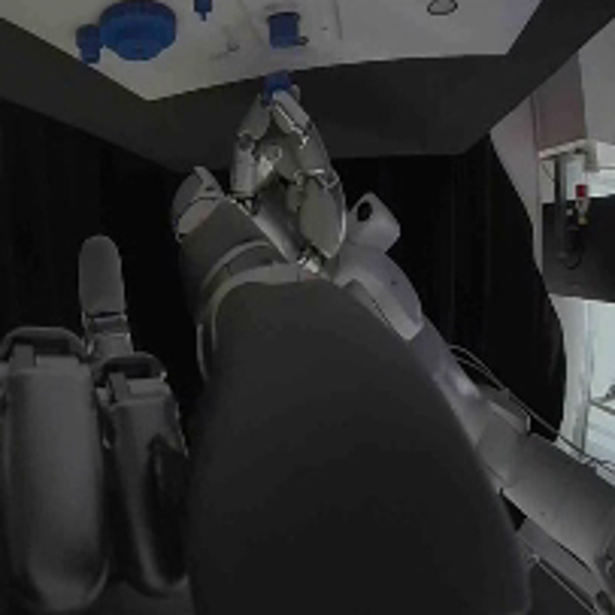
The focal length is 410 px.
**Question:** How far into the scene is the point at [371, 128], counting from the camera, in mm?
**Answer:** Close to 620 mm.

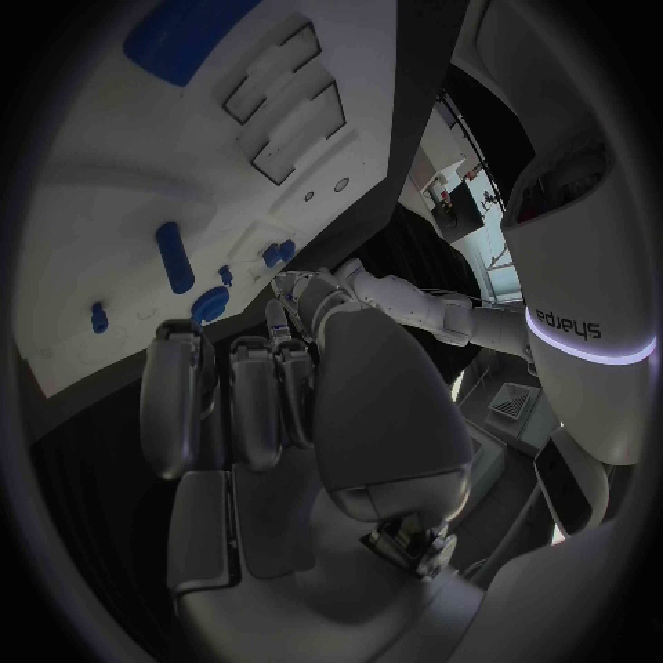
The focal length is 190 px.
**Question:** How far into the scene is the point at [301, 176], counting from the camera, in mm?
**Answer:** Close to 163 mm.

